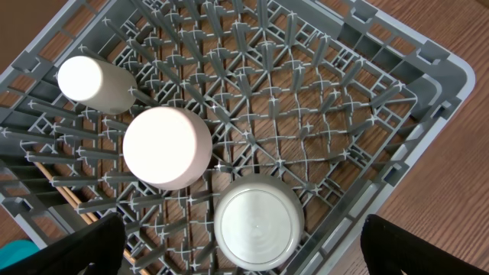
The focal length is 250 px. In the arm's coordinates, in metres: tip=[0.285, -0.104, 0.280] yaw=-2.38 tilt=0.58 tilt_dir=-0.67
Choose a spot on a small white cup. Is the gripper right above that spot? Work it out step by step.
Small white cup: pixel (95, 82)
Going straight down, the gripper lands at: (258, 191)
Error right in the image ≈ -0.201 m
Error up in the image ≈ 0.131 m
Image right, in the arm's axes = (cos(yaw), sin(yaw)) = (cos(-2.38), sin(-2.38)) = (-0.724, -0.690)
Image up, in the arm's axes = (-sin(yaw), cos(yaw)) = (0.690, -0.724)
Move = error right × image right + error up × image up = -0.201 × (-0.724, -0.690) + 0.131 × (0.690, -0.724) = (0.236, 0.044) m
Goal = tip + move = (0.285, -0.104) + (0.236, 0.044) = (0.521, -0.060) m
Distance to move = √(0.236² + 0.044²) = 0.240 m
Lined up (within 0.02 m)? 0.240 ≥ 0.02, so no
